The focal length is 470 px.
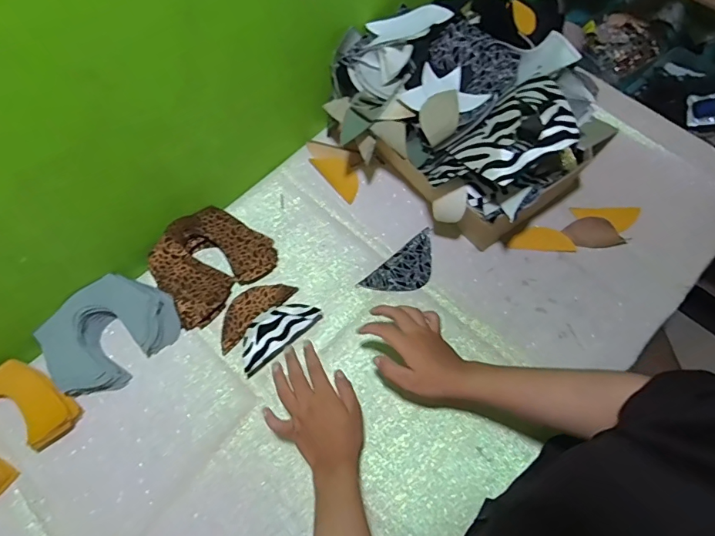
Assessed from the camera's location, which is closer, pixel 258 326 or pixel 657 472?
pixel 657 472

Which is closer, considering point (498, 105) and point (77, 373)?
point (498, 105)

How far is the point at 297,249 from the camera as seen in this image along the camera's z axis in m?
0.727

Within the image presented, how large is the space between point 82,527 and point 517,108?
0.724m

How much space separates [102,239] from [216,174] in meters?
0.172

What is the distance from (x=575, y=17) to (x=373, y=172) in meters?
0.737

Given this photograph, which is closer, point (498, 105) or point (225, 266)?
point (498, 105)

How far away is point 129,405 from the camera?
651mm

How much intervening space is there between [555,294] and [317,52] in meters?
0.488

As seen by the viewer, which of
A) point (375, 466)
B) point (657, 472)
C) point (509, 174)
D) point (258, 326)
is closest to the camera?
point (657, 472)

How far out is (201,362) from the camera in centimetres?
66.6

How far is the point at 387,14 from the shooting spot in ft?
2.438

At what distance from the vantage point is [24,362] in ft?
2.218

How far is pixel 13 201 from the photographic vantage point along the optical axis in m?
0.522

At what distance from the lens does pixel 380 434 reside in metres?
0.601

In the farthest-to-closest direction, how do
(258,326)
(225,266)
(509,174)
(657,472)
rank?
(225,266) → (258,326) → (509,174) → (657,472)

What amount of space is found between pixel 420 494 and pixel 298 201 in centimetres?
46.4

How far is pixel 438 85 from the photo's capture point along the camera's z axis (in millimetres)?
657

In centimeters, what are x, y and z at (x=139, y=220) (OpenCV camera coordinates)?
(-29.9, -6.6, 68.1)

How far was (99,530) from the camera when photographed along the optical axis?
59.6cm

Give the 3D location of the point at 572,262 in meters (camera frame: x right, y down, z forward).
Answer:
(0.318, -0.008, 0.664)

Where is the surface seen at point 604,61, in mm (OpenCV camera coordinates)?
(503, -420, 907)

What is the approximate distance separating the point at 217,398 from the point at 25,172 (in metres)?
0.337
